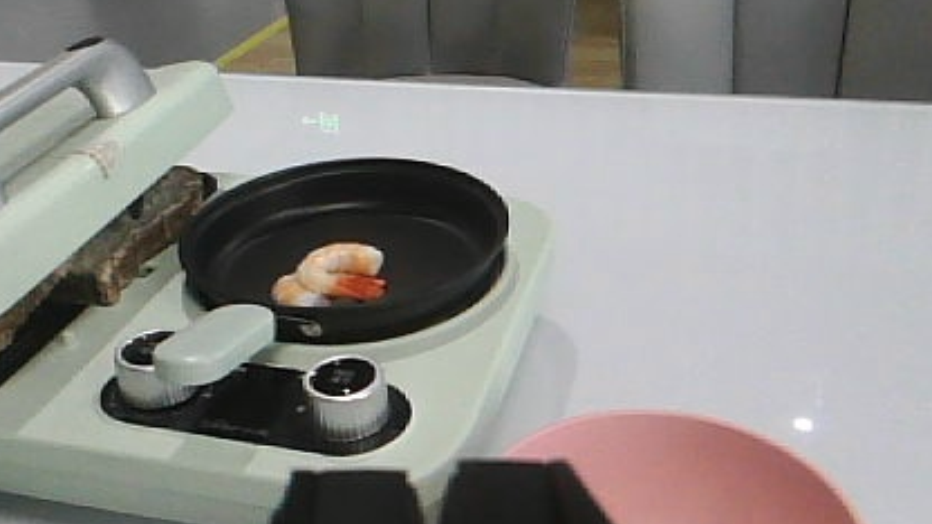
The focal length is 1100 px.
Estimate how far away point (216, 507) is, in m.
0.426
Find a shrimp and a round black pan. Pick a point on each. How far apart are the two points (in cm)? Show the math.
Shrimp: pixel (339, 272), depth ≈ 52.7 cm
Round black pan: pixel (435, 222), depth ≈ 59.1 cm
Gap in the image plane ≈ 5.4 cm
Depth gap = 59.1 − 52.7 = 6.4 cm
Straight-line distance = √(gap in the image plane² + depth gap²) = √(5.4² + 6.4²) = 8.4 cm
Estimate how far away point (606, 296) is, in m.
0.621
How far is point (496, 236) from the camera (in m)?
0.530
